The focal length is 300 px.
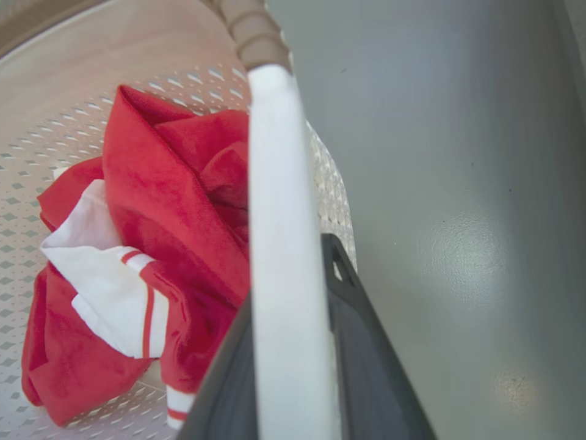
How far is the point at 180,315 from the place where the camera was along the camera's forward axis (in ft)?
0.39

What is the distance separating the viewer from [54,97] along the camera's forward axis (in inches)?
5.75

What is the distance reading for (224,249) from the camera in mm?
137

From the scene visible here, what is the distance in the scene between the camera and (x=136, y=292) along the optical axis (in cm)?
15.1

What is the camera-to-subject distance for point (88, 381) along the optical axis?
18.9 cm

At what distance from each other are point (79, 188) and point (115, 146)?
7.7 cm

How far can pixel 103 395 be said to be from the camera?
0.631 ft

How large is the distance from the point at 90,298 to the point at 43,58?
12.0 cm

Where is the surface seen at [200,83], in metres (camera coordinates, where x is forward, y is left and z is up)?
(0.141, 0.044, 0.065)

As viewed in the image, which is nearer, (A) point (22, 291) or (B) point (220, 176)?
(B) point (220, 176)

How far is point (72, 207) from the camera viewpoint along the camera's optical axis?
19.8 cm

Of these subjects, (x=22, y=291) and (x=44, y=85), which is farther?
(x=22, y=291)

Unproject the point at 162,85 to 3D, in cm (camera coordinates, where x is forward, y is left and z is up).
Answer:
(14.3, 6.4, 6.5)

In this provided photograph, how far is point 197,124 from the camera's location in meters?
0.15

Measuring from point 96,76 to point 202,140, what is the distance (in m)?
0.06

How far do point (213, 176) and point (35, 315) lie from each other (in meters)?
0.18

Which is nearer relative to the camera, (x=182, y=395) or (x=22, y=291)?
(x=182, y=395)

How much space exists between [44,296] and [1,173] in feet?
0.30

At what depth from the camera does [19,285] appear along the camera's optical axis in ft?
0.70

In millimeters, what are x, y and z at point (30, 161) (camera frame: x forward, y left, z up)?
(194, 178, 39)

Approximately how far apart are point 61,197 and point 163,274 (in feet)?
0.43
